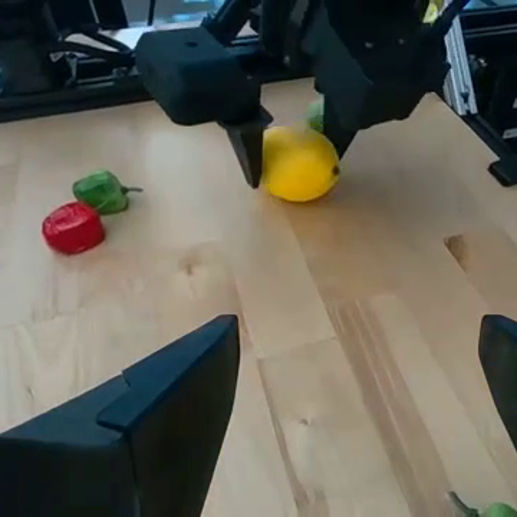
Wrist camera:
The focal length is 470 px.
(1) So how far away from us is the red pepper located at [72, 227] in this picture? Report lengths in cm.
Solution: Somewhere near 29.7 cm.
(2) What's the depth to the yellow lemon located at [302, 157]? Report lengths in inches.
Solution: About 12.3 in.
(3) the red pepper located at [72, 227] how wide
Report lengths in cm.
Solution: Something like 3.5 cm.
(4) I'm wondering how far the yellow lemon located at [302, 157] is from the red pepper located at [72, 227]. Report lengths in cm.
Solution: The distance is about 15.5 cm.
